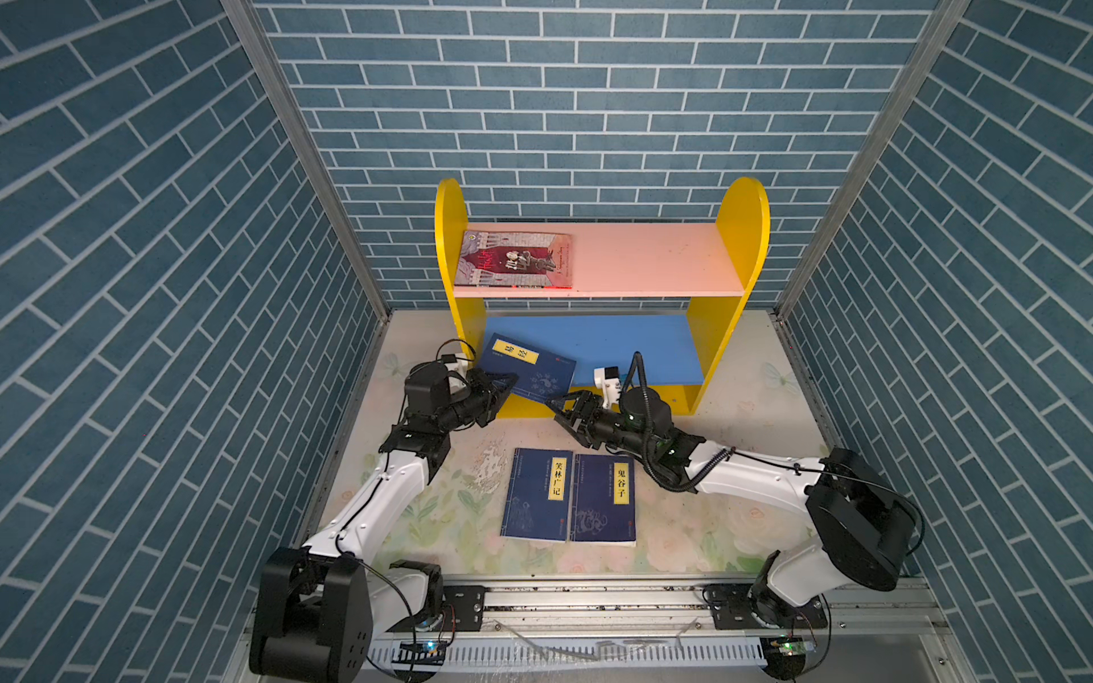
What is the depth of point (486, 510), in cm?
87.2
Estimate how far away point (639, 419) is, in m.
0.631
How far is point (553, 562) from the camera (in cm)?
80.8
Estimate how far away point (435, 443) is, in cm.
61.8
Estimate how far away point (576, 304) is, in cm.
129.2
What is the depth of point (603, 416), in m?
0.719
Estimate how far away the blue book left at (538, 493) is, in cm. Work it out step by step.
True size ≈ 14.3 cm
Opposite edges: (504, 490), (571, 496)
Size in pixels = √((571 − 504)² + (496 − 490)²) = 67 px
Focal length ≈ 420 px
Distance from the camera = focal length × true size / size in pixels = 420 × 14.3 / 67 = 89.6 cm
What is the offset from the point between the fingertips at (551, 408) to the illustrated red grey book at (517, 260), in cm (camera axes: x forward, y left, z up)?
-4.5, 5.8, 26.8
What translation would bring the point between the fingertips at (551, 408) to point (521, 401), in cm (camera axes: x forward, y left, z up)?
0.9, 5.8, 1.2
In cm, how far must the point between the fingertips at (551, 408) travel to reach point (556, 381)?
7.3
